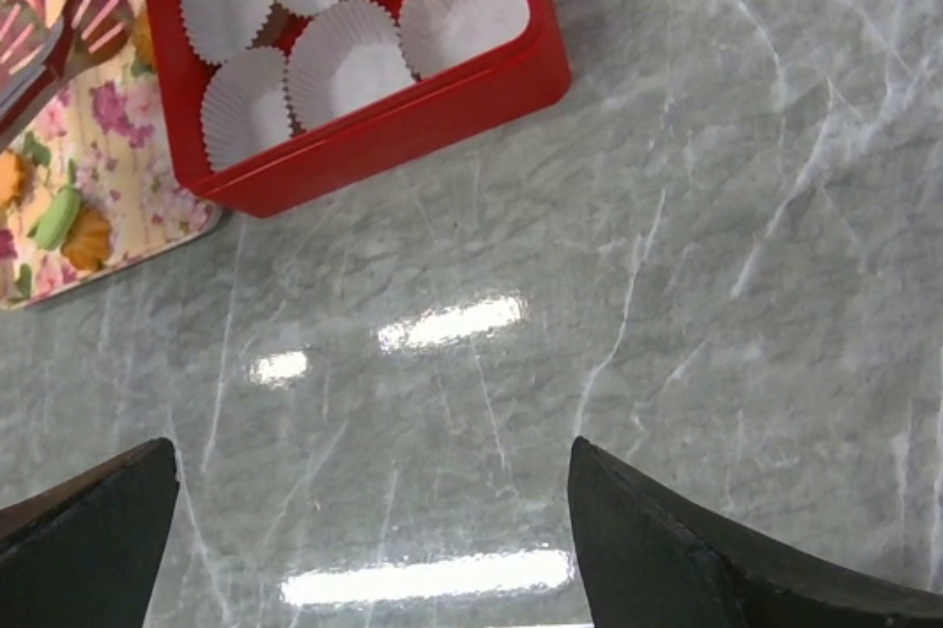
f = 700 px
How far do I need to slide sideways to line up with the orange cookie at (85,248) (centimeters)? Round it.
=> 20 to the left
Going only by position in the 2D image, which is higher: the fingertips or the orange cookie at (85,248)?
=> the orange cookie at (85,248)
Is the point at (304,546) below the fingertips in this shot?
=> yes
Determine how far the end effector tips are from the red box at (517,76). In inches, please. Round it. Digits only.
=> 9
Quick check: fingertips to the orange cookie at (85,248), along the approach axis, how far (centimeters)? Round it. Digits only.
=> 28
